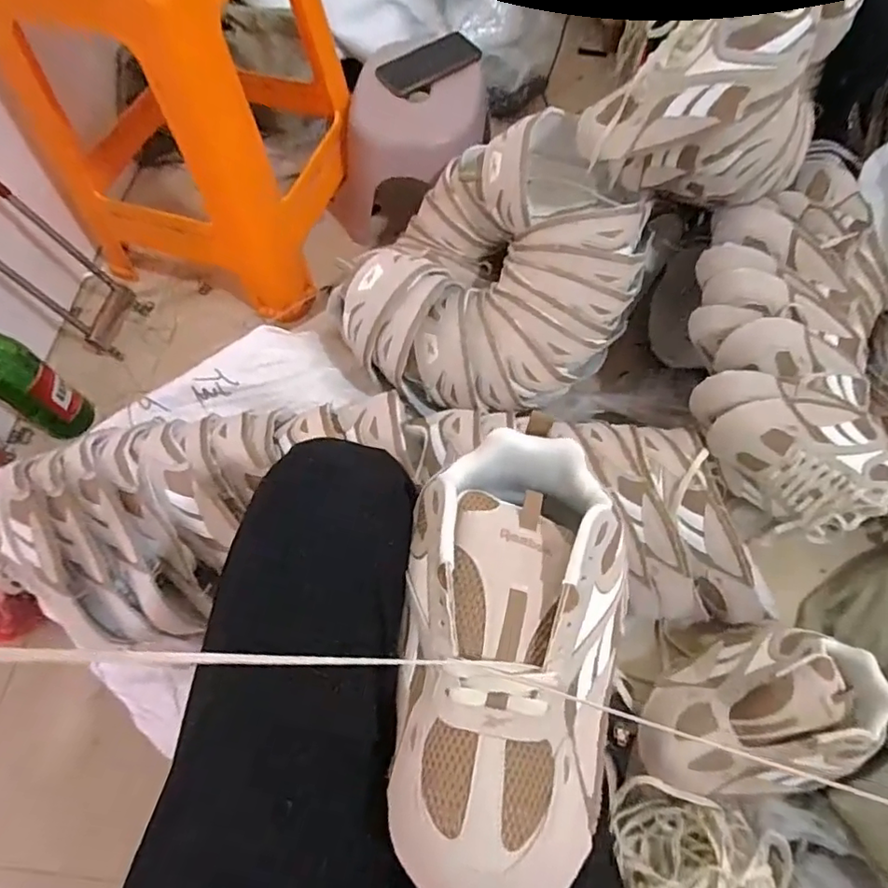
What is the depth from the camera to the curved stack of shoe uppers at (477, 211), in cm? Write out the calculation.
Edges: (575, 117), (355, 356)
Real size across the line of sight ≈ 41.7 cm
Apparent size = √((575 - 355)² + (356 - 117)²) = 325 px
Focal length ≈ 560 px
Distance from the camera = focal length × real size / apparent size = 560 × 41.7 / 325 = 71.9 cm
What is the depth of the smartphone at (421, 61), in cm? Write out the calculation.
Edges: (384, 86), (473, 44)
Real size across the line of sight ≈ 15.9 cm
Apparent size = √((473 - 384)² + (86 - 44)²) = 98 px
Distance from the camera = focal length × real size / apparent size = 560 × 15.9 / 98 = 90.9 cm
